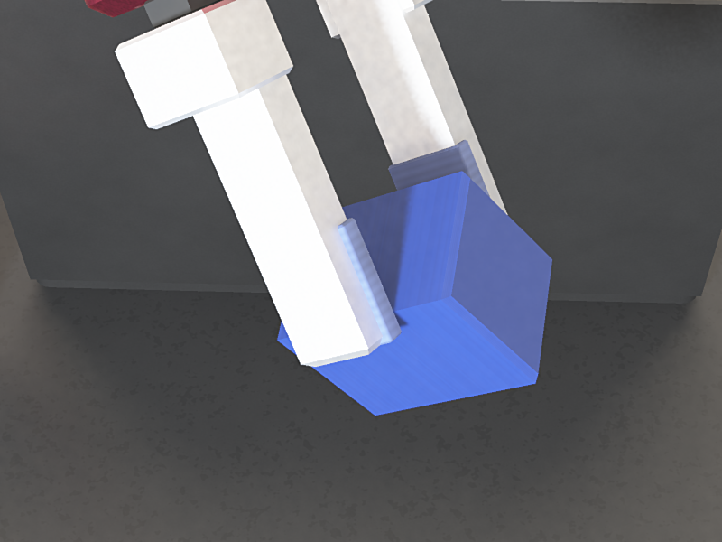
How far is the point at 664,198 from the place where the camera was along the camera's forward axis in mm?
737

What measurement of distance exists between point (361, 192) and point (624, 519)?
0.195m

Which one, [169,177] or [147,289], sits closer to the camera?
[169,177]

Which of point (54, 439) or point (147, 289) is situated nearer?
point (54, 439)

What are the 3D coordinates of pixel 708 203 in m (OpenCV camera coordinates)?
(0.164, -0.032, 0.739)

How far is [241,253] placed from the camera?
789 mm

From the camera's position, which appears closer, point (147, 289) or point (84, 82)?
point (84, 82)

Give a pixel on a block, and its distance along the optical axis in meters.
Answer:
(447,298), 0.337 meters

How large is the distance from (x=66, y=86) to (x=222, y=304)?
0.562ft

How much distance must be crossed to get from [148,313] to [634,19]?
1.009ft

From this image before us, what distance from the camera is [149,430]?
29.68 inches

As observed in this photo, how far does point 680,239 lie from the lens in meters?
0.764

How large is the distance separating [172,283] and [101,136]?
123 mm

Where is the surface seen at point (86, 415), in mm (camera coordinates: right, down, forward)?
(-134, 70, 761)

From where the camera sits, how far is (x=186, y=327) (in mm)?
803

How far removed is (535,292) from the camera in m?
0.366

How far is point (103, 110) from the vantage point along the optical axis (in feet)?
2.296

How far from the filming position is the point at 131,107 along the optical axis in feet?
2.286
